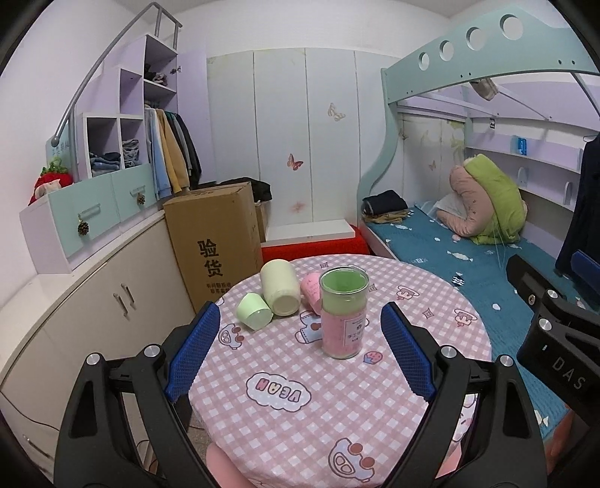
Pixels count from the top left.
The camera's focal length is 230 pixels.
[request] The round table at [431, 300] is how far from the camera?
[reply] 42.1 centimetres
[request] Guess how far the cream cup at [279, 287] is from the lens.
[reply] 42.0 centimetres
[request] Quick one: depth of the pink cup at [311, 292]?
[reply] 42.7 centimetres
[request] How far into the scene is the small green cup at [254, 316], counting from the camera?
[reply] 38.9 centimetres
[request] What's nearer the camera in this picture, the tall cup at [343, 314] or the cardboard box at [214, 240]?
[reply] The tall cup
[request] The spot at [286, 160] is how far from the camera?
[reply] 168.9 centimetres
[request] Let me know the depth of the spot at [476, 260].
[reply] 102.6 centimetres
